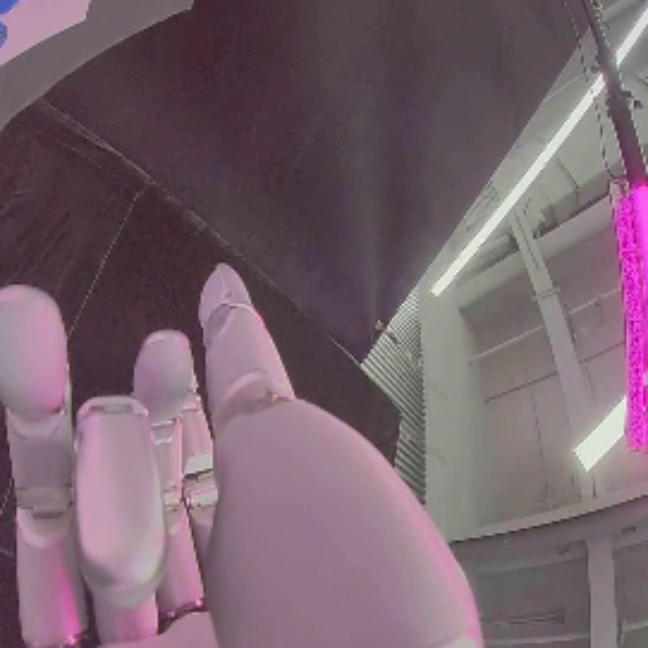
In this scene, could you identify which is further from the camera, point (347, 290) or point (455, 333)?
point (455, 333)

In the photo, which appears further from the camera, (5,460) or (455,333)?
(455,333)

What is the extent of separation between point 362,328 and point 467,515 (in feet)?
4.443

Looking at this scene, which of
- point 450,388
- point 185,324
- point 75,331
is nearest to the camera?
point 75,331

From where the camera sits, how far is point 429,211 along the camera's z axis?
3.941 feet

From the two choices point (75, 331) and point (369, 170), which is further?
point (369, 170)

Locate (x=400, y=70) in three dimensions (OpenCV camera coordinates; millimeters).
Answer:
(259, -650, 944)

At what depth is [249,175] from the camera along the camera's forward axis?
3.142 feet

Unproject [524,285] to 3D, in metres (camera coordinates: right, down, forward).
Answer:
(1.911, -0.365, 2.847)

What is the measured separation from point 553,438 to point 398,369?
1508mm

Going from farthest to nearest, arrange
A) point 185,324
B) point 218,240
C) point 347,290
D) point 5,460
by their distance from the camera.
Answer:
point 347,290 > point 218,240 > point 185,324 > point 5,460

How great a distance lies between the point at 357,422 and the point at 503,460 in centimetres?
180.0

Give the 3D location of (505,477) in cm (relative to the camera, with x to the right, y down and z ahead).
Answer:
(141.5, 84.3, 215.9)

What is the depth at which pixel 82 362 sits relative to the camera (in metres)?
0.572

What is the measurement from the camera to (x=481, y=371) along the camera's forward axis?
2.756 meters

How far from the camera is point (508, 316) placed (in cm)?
284.1

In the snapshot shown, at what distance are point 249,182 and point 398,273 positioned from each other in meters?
0.632

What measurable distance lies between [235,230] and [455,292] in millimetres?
2568

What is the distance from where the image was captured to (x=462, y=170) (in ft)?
3.818

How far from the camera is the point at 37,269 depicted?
0.555m

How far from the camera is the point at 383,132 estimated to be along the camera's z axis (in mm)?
1022

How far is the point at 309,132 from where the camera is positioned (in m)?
0.957

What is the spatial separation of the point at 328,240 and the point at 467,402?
5.954 ft
